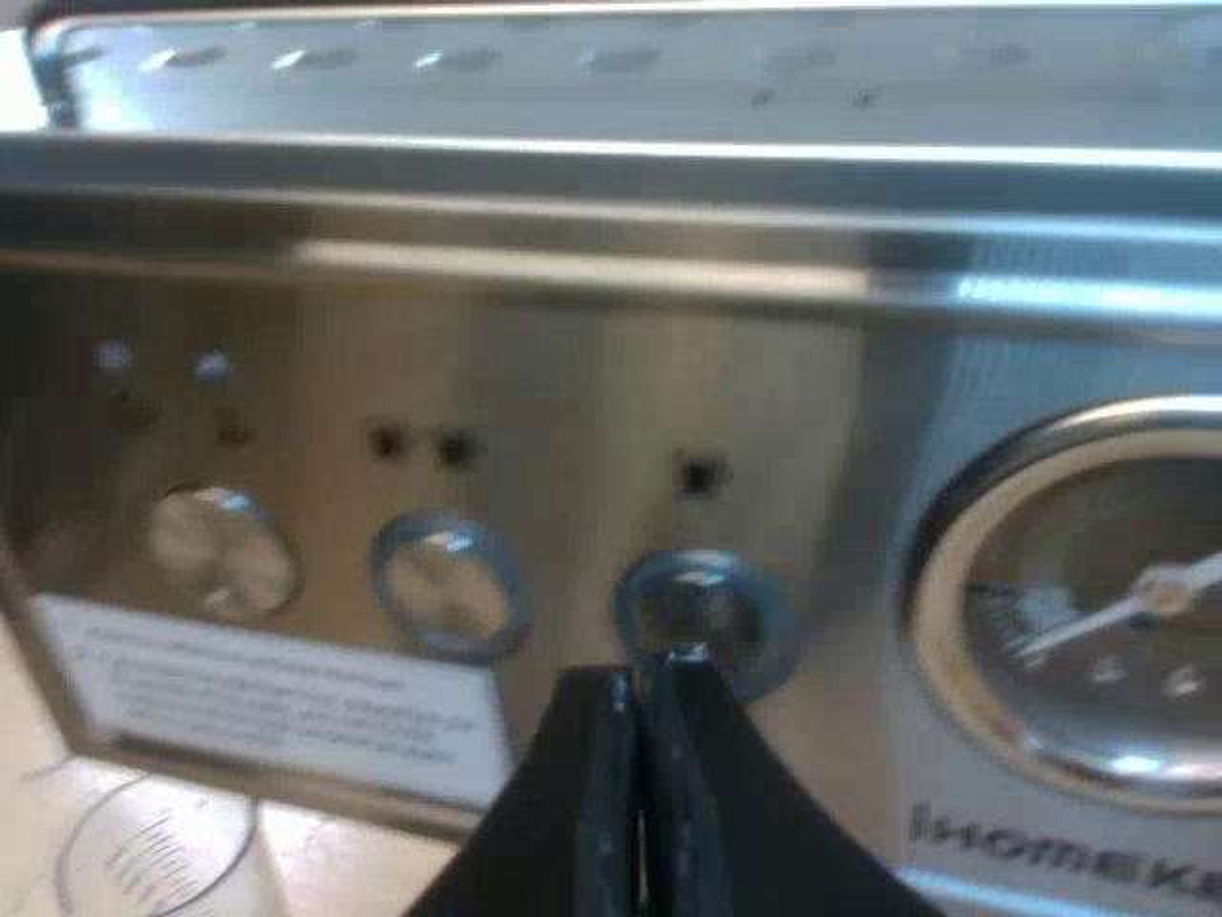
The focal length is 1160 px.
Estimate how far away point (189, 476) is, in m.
0.14
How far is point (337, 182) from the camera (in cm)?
11.0
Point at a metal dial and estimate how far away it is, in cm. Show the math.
Position in the image: (220, 549)
Opposite edges: (176, 491), (263, 614)
Size in pixels = sqrt((263 - 176)**2 + (614 - 491)**2) = 151 px
Physical size ~ 1.9 cm
Depth = focal length * physical size / size in pixels = 1160 * 1.9 / 151 = 14.6 cm
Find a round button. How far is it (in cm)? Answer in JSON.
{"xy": [703, 621], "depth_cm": 12.5}
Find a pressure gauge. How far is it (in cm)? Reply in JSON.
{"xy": [1108, 593], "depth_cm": 11.0}
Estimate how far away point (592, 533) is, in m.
0.12
